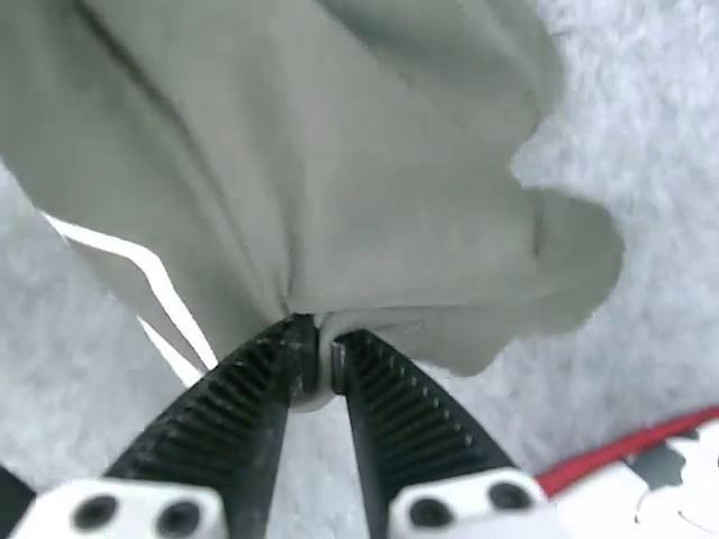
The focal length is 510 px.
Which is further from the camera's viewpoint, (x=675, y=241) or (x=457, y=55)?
(x=675, y=241)

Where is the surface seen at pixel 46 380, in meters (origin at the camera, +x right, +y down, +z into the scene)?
(-0.139, 0.053, 0.233)

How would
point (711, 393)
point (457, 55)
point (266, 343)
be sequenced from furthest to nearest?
point (711, 393) → point (457, 55) → point (266, 343)

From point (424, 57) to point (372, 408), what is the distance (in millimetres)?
112

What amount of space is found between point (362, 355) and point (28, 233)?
0.160m

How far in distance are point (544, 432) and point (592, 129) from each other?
0.142 metres

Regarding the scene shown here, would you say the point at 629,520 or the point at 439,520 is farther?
the point at 629,520

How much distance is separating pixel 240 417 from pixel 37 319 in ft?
0.549

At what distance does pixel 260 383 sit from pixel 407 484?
1.50 inches

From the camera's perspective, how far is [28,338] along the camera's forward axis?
0.223m

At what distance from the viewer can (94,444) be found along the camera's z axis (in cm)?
24.8

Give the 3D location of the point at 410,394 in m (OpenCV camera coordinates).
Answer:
(0.012, 0.027, 0.104)

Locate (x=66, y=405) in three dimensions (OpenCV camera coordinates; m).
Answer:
(-0.133, 0.067, 0.239)

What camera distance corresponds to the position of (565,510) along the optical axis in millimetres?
227

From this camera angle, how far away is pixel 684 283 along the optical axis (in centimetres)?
21.4

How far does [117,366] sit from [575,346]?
205mm

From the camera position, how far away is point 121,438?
24.7 centimetres

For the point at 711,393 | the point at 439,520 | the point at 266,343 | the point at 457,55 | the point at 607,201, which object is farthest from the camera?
the point at 711,393

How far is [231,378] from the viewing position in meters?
0.107

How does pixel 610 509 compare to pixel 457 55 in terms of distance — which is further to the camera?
pixel 610 509

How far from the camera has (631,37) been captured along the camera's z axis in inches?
6.96

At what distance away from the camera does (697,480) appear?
0.717 ft

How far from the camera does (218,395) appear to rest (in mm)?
101
